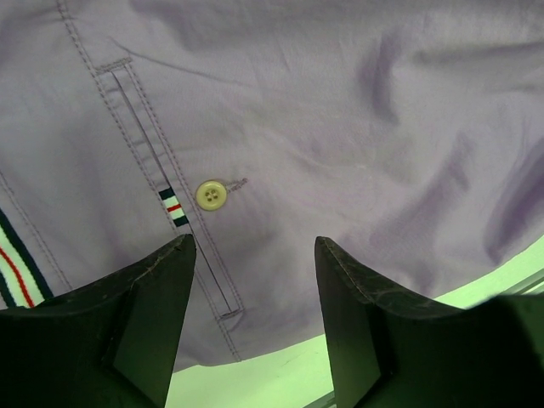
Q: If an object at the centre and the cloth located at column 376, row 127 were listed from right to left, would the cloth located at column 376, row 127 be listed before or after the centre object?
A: before
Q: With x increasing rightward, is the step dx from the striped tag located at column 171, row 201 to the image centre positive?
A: yes
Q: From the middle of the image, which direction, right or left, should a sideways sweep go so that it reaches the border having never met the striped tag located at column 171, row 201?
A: right
